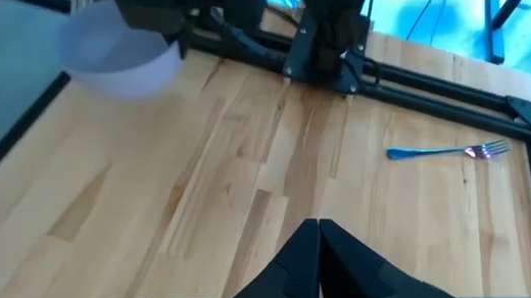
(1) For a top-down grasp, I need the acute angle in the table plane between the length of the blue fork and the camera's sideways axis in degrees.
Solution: 8
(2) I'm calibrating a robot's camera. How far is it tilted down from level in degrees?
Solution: 55
